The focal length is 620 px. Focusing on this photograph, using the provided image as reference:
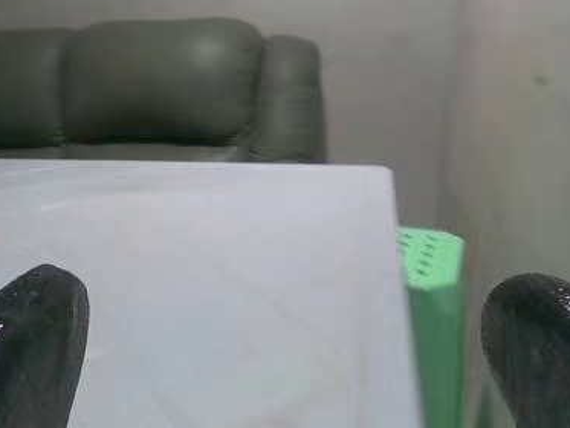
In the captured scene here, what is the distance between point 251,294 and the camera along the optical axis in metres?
0.434

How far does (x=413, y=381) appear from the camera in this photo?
32.3 cm

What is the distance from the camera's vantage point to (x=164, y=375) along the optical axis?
324 mm

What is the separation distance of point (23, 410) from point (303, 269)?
0.416 metres

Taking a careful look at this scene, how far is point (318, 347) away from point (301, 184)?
0.485m

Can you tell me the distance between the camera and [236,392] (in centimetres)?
31.0

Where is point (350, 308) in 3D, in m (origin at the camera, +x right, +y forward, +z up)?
(0.043, 0.414, -0.063)

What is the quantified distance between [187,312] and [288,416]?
0.136 meters

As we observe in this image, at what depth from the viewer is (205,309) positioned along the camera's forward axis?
410 millimetres

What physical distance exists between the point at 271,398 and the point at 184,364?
0.196 ft

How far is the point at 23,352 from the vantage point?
0.233ft

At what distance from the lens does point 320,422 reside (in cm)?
28.6

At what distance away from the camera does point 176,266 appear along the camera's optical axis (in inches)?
19.22

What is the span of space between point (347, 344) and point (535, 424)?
0.908 feet

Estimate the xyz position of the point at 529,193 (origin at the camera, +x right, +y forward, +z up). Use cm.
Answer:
(33.5, 88.8, 2.6)

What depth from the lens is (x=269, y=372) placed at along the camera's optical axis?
1.082 feet

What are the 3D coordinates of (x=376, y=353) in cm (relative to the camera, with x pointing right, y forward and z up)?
(5.2, 35.2, -8.0)
